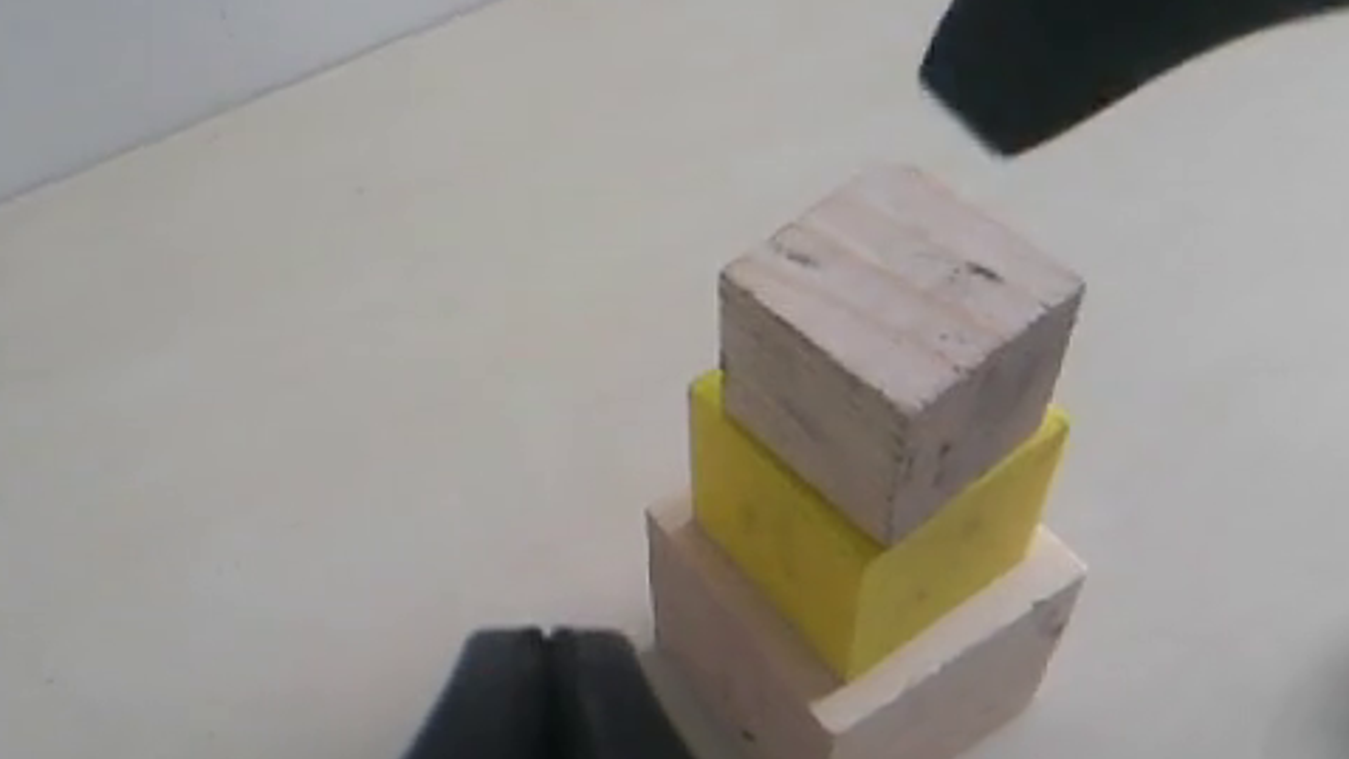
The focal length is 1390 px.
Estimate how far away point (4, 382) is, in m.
0.52
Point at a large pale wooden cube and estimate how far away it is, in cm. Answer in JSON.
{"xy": [836, 749], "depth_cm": 33.3}
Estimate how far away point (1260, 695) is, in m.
0.40
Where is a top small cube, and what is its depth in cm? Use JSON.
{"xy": [893, 328], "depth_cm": 26.2}
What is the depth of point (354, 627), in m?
0.44
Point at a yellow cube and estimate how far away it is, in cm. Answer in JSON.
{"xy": [853, 596], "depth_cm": 30.1}
